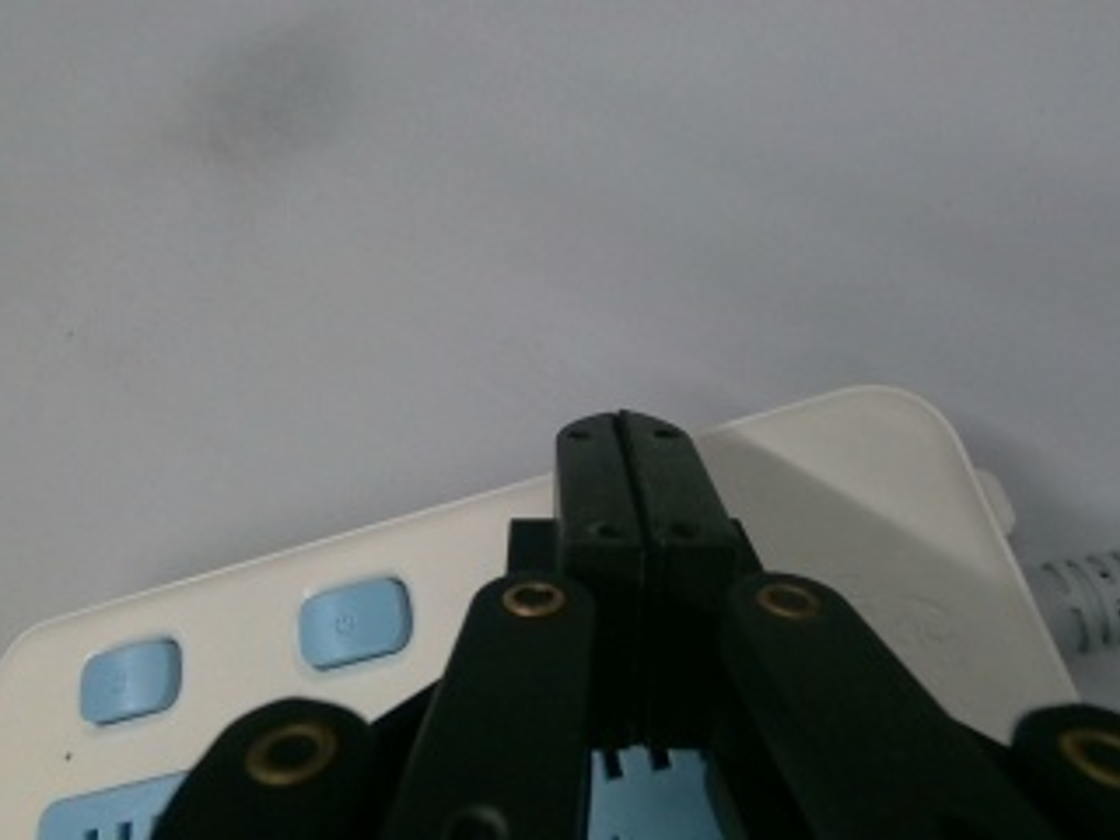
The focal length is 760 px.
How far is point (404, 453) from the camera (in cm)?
15.9
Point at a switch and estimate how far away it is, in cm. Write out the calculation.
Position in the image: (355, 617)
Endpoints: (344, 586), (364, 660)
Apparent size = sqrt((364 - 344)^2 + (660 - 586)^2) = 77 px
Real size ≈ 1.2 cm
Distance = focal length * real size / apparent size = 760 * 1.2 / 77 = 11.8 cm
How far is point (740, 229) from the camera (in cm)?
15.5
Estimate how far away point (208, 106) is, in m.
0.222
